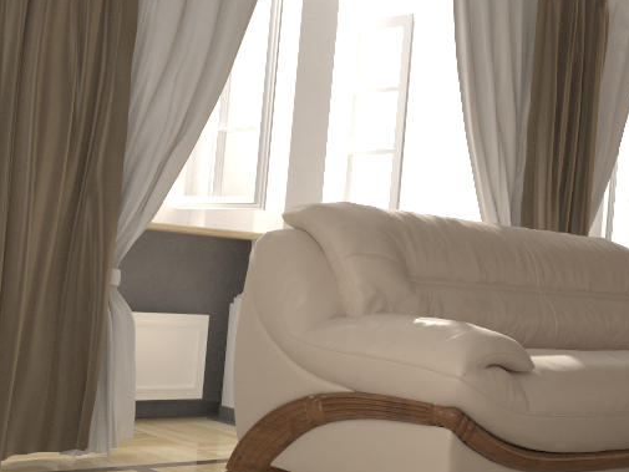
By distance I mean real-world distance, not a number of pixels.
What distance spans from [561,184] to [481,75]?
0.71 meters

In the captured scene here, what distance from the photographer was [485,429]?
111 inches

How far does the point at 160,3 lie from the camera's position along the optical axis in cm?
375

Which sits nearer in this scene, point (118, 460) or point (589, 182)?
point (118, 460)

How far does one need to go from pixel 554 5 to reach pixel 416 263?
6.57 ft

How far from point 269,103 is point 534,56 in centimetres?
138

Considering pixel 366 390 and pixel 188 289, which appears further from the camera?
pixel 188 289

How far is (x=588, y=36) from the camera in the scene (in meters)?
5.20

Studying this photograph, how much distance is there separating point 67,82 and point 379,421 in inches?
56.5

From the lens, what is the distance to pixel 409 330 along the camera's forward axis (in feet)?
9.64

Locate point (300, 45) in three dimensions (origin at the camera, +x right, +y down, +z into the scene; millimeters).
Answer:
(-54, -788, 4601)

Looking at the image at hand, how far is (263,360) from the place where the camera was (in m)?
3.36

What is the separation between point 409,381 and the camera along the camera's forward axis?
9.36ft

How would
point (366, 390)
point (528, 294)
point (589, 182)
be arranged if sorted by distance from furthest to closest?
point (589, 182) → point (528, 294) → point (366, 390)

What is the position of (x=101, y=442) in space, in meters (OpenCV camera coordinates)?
(-0.70, 0.68, 3.67)

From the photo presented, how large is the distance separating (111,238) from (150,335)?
989 mm

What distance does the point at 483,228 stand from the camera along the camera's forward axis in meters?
3.87

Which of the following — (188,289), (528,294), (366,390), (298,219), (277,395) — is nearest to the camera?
(366,390)

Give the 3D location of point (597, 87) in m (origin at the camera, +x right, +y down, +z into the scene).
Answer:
(1.35, -0.71, 5.19)

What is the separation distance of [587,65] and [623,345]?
1.65m

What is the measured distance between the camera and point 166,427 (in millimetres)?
4382

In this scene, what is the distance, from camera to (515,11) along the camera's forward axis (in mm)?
4938

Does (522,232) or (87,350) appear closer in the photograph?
(87,350)
